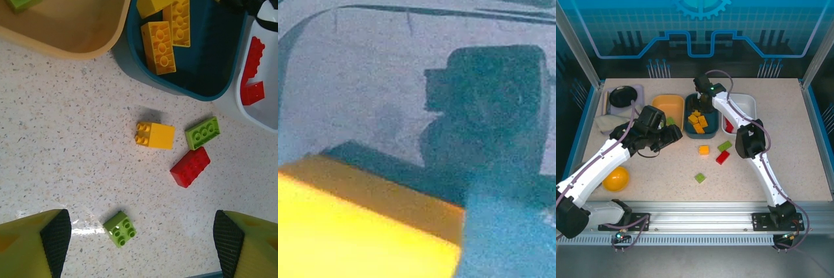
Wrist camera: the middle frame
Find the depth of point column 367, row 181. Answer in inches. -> 4.5 inches
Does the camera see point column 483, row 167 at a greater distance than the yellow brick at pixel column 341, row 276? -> yes
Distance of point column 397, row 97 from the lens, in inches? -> 4.8 inches
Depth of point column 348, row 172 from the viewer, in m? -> 0.116 meters
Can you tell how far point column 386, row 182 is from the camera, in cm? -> 11.9 centimeters
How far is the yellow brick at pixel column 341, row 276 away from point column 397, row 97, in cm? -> 4.5 centimeters
